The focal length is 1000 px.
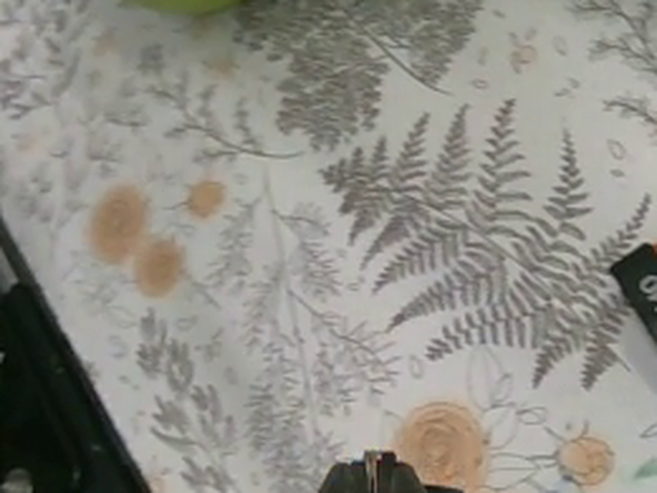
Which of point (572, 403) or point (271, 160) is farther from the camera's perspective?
point (271, 160)

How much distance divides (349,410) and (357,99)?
135mm

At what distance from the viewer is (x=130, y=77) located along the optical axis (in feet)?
1.721

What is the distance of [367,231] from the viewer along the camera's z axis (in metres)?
0.410

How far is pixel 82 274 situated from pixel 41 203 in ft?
0.188

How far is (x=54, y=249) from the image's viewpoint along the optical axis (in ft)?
1.698

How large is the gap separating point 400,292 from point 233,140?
0.124m

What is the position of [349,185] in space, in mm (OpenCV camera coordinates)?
(10, -24, 422)

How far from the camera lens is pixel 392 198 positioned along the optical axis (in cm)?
40.8

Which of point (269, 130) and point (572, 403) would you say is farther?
point (269, 130)

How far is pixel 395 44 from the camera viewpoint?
433mm

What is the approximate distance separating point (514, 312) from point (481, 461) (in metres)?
0.056

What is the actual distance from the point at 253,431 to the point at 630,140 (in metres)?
0.189

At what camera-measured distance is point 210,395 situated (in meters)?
0.430

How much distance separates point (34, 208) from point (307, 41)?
0.179 meters

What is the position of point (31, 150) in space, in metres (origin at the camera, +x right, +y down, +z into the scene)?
(-0.159, -0.050, 0.553)

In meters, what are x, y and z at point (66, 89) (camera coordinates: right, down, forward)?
(-0.139, -0.082, 0.552)

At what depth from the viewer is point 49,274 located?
1.686 ft

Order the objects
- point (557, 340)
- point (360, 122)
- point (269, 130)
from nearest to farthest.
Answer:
point (557, 340) < point (360, 122) < point (269, 130)

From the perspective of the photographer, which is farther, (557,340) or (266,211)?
(266,211)

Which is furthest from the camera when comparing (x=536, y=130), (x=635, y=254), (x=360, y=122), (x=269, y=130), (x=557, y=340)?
(x=269, y=130)

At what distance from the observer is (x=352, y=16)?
452 mm

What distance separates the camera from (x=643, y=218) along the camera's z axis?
1.133 feet
